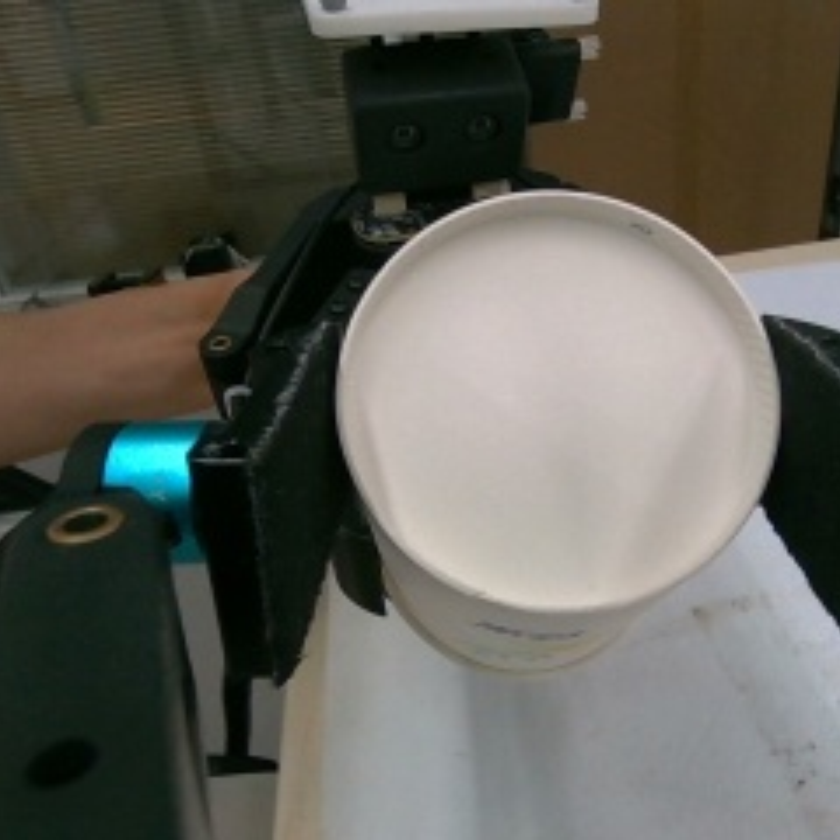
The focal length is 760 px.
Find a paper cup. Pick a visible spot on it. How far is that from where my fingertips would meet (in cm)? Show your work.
Where the fingertips would meet: pixel (548, 477), depth ≈ 11.2 cm
Paper cup: pixel (558, 383), depth ≈ 10.0 cm
Forward = object depth - fingertip depth = 10.0 - 11.2 = -1.2 cm
Right of the fingertips ≈ 0.0 cm
Down from the fingertips ≈ -1.3 cm
Distance = √(forward² + right² + down²) = √((-1.2)² + 0.0² + (-1.3)²) = 1.8 cm
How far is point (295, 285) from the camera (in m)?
0.179
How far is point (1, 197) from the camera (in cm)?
189.6
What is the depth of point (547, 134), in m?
1.754
